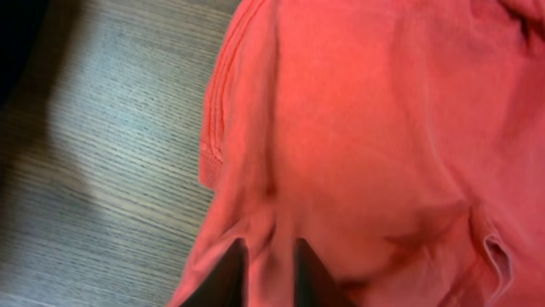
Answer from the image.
1. Give the two-axis move, ignoring depth, that centers the gripper on the red garment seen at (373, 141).
6.3 centimeters to the right / 0.4 centimeters up.
2. Tell me whether the jaws would still fall short of the red garment once pushed 4 centimeters along their axis. True or false?
True.
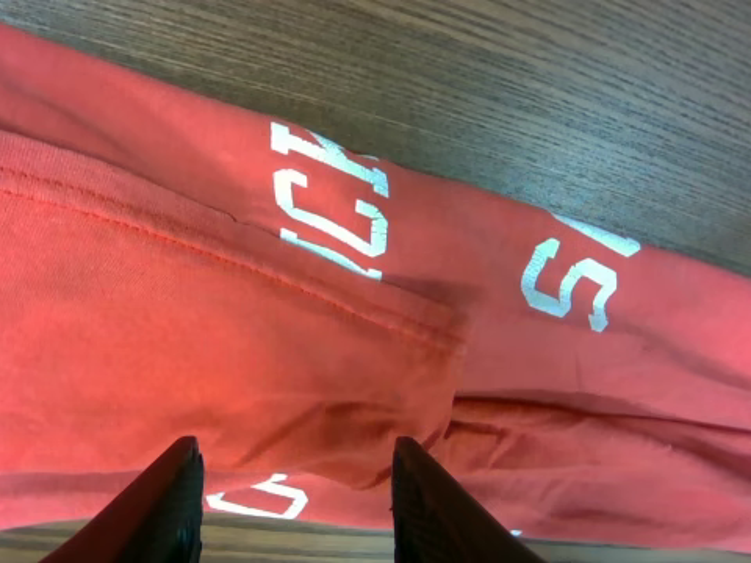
3. Tell me whether the jaws would still fall short of the red garment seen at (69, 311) once pushed 20 centimeters along their axis. True or false?
False.
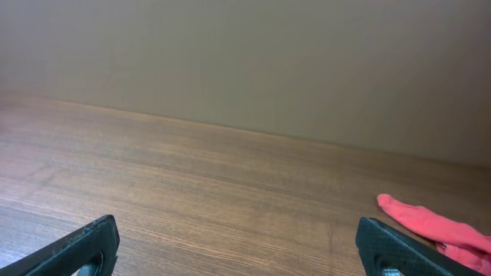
4. Tell me whether the jaws would still fall short of the red cloth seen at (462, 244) once pushed 9 centimeters along their axis. True or false?
True.
